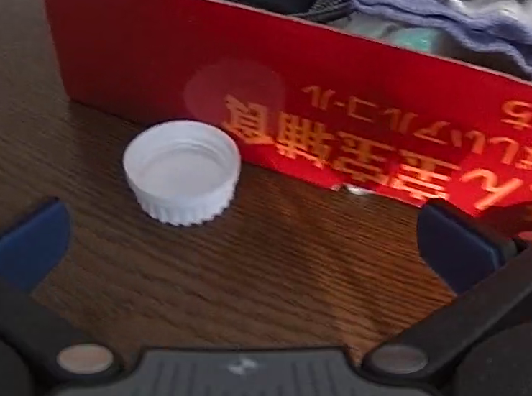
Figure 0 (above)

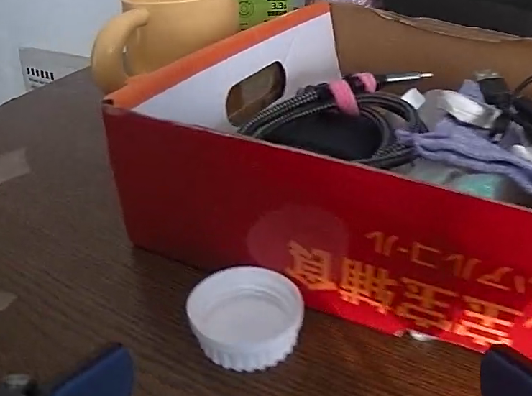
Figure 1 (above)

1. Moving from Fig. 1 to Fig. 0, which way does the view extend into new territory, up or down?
down
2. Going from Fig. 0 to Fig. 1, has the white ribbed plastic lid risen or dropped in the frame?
dropped
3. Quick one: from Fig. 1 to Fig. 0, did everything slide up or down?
up
